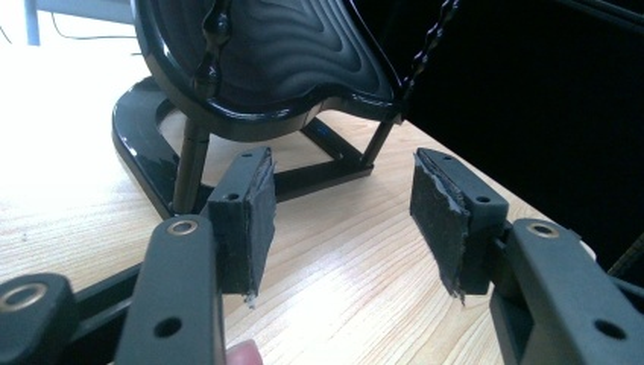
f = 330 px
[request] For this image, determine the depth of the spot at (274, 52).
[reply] Approximately 27.1 centimetres.
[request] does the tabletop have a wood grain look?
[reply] yes, it's a light surface with wood grain lines.
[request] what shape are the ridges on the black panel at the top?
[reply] wavy, curved lines
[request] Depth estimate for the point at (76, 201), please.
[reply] The camera is 23.2 centimetres from the point at (76, 201).
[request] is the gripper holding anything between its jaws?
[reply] no, there's nothing between the jaws.
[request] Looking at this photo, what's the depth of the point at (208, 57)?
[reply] That's 18.1 centimetres.
